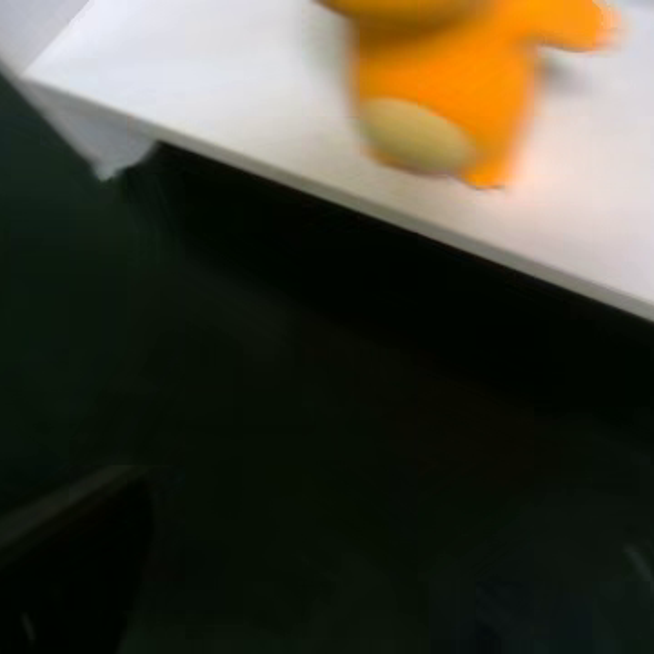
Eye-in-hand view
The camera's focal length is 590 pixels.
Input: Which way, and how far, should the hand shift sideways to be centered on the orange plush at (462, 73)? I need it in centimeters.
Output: 0.9 cm to the right
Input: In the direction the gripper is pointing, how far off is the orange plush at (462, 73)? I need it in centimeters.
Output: about 12.2 cm
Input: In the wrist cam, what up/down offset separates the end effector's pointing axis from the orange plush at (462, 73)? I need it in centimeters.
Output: 6.4 cm up
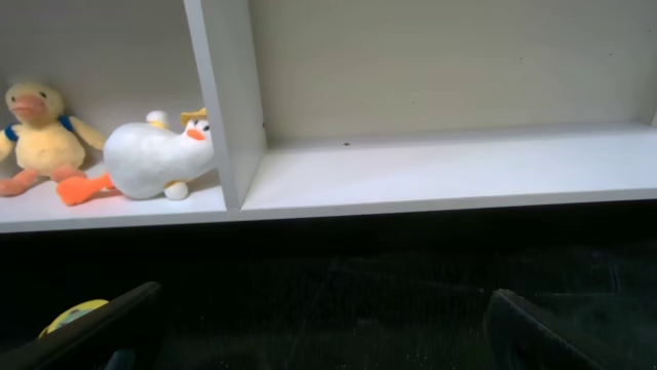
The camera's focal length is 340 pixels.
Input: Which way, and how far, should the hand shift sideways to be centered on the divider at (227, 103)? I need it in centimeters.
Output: 9.1 cm to the left
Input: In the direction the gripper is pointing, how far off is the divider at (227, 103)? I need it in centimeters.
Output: about 21.7 cm
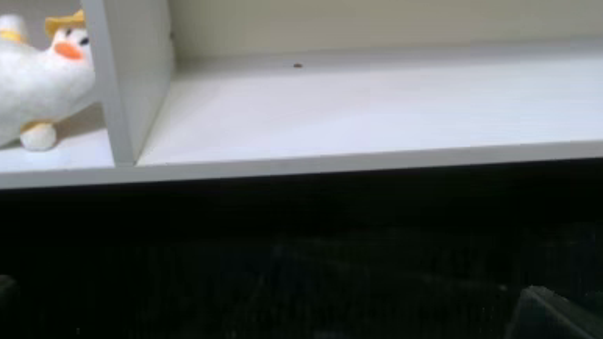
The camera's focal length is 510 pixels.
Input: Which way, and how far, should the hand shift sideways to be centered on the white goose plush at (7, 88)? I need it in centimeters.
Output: 16.5 cm to the left
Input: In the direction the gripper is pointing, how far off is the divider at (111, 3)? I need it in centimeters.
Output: about 21.1 cm
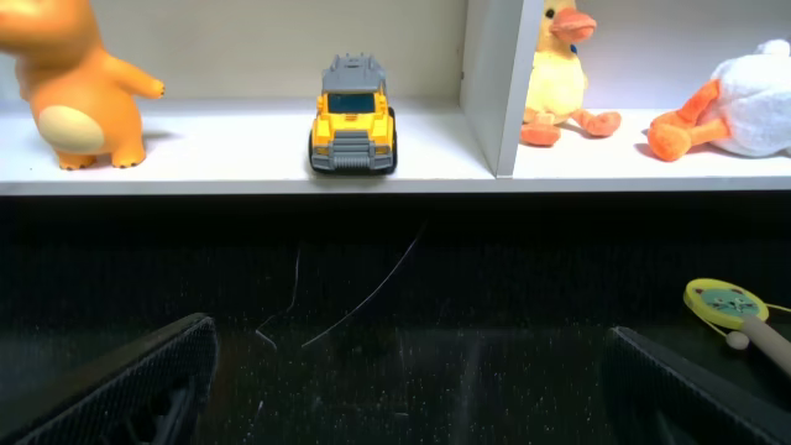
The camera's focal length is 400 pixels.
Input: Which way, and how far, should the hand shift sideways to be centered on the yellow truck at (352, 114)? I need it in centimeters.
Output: 3.8 cm to the left
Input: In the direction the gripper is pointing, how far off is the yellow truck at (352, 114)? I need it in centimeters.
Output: about 21.3 cm
